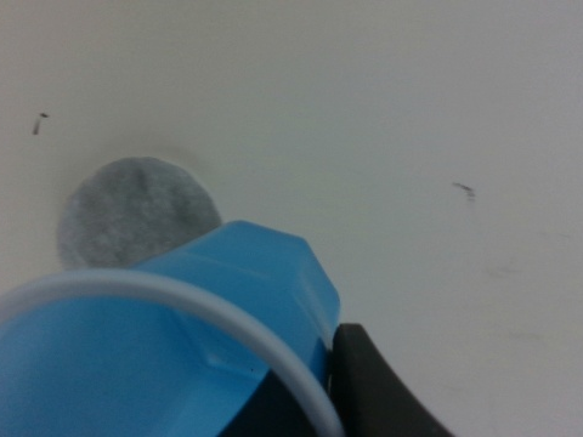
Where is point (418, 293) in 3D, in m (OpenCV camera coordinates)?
(0.062, 0.036, 0.268)

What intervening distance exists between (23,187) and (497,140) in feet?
0.83

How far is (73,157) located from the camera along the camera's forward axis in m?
0.30

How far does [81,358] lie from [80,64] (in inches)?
8.07

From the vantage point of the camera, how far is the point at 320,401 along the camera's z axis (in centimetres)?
9.2

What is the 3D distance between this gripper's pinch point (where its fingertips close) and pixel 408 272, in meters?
0.16

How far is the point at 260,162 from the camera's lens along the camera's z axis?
0.28m

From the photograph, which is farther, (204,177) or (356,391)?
(204,177)

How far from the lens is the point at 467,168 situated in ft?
0.87

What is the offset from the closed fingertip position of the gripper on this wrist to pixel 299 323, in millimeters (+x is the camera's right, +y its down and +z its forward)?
(-4, 19, 144)

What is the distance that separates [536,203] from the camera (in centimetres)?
25.9

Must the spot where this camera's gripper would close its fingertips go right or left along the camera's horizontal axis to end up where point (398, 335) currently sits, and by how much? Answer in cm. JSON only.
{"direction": "right", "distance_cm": 4.5}

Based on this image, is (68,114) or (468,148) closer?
(468,148)

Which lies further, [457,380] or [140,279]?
[457,380]

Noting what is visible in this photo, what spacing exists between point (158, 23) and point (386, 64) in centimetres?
12.4

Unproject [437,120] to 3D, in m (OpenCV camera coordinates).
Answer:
(0.072, -0.048, 0.269)

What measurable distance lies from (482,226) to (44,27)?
259 millimetres

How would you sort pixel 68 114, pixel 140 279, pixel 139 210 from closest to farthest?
pixel 140 279 → pixel 139 210 → pixel 68 114

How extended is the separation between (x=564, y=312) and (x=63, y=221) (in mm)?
257

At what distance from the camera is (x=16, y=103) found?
1.022 ft

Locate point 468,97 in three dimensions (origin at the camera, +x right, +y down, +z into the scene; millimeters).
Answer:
(86, -59, 267)

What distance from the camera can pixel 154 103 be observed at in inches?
11.62

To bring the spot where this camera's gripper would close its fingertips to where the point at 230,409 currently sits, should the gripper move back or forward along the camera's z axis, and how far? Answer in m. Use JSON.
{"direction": "back", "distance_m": 0.037}

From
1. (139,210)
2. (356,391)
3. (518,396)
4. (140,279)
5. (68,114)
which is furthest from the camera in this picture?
(68,114)

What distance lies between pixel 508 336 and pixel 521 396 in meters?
0.03

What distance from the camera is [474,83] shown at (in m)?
0.27

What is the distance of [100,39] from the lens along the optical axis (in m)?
0.30
